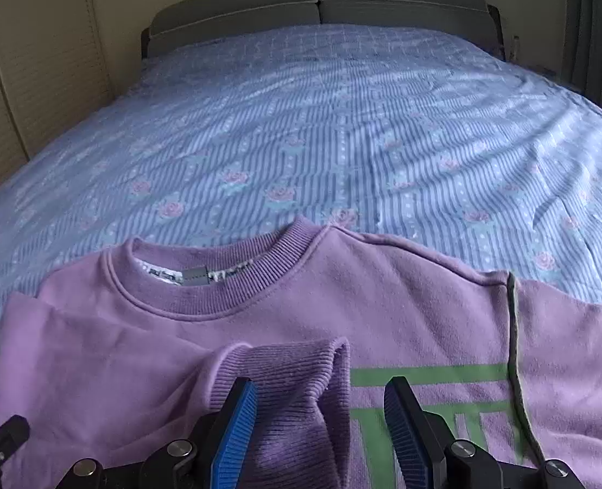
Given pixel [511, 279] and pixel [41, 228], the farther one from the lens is pixel [41, 228].
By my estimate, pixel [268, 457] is 0.103m from the camera.
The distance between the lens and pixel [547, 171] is 0.284m.
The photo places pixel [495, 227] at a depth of 0.224m.
